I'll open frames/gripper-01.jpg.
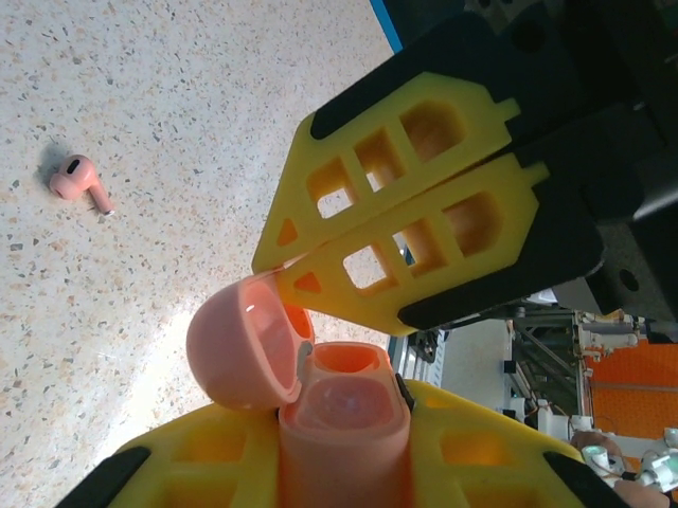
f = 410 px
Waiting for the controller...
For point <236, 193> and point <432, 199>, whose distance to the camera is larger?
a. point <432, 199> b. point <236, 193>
b
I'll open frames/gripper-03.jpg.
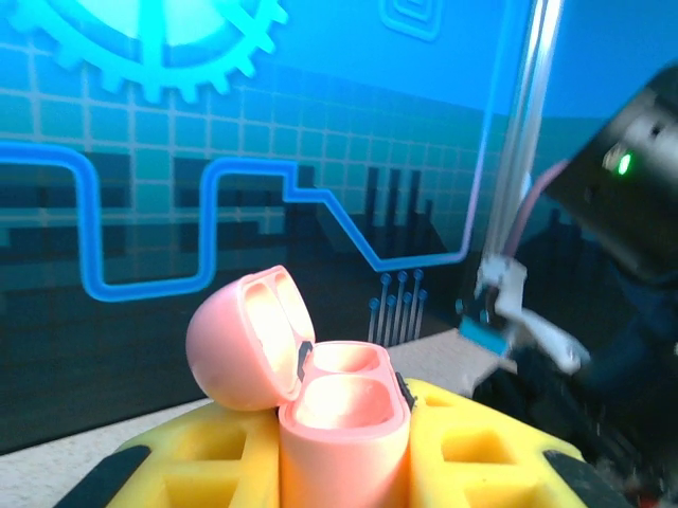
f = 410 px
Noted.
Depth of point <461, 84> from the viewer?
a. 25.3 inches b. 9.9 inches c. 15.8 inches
a
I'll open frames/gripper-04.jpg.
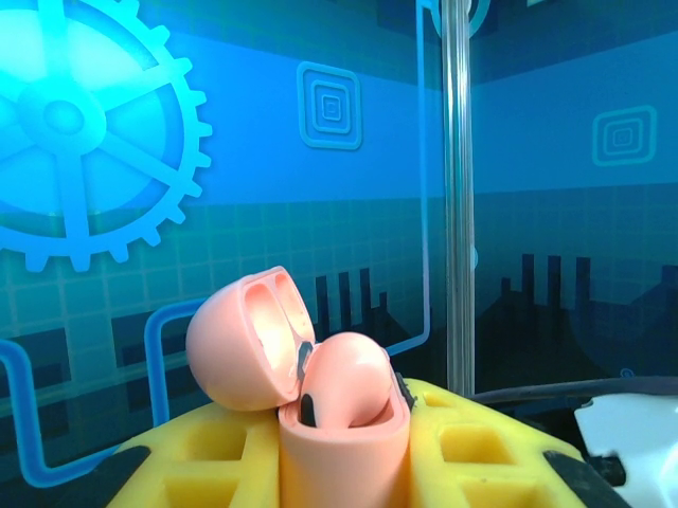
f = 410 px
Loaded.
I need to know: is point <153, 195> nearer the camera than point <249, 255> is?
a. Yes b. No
a
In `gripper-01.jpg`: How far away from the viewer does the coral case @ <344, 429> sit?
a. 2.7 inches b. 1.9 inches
a
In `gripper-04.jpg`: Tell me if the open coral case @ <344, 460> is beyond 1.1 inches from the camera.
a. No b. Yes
b
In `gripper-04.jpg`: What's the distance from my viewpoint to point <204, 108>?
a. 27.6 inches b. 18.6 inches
b
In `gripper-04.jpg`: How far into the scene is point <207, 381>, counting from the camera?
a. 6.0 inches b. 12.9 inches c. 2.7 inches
c
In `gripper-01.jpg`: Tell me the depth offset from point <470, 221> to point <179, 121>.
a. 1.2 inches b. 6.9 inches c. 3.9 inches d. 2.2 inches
b
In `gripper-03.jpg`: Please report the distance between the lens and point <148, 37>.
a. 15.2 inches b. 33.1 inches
a
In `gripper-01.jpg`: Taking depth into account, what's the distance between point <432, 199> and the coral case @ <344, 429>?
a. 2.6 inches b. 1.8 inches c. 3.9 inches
b
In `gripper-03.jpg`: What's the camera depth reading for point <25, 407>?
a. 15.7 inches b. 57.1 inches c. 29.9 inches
a
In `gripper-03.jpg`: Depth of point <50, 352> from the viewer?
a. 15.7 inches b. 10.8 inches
a
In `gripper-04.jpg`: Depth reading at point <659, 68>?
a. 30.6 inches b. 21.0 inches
b
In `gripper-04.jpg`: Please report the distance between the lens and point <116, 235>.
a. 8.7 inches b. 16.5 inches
b
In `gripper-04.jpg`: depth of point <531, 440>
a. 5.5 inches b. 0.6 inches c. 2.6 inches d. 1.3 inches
c
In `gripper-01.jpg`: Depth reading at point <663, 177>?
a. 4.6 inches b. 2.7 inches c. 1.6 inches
b
